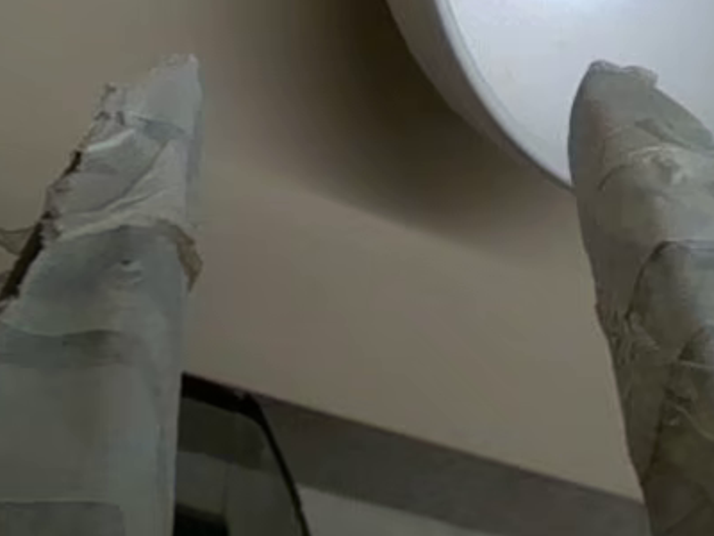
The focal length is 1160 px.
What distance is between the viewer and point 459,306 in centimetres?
27.2

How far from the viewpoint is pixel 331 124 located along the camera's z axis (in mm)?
248

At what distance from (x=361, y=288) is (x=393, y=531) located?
115.3 centimetres

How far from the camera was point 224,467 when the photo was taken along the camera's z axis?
1000mm

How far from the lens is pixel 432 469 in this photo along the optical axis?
1.37m

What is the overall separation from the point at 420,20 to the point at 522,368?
0.386 feet

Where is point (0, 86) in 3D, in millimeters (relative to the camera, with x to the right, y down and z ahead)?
(-69, -35, 218)

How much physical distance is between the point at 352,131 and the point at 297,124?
0.51 inches

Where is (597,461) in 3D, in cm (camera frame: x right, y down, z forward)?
(5.9, 4.8, 29.8)

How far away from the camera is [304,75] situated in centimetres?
24.3

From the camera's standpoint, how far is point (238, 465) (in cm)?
100.0

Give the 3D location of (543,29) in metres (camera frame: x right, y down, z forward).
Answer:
(0.037, -0.049, 0.235)

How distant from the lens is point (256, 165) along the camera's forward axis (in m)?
0.24

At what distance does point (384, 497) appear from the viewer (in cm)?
135.8

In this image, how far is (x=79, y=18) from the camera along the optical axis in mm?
221
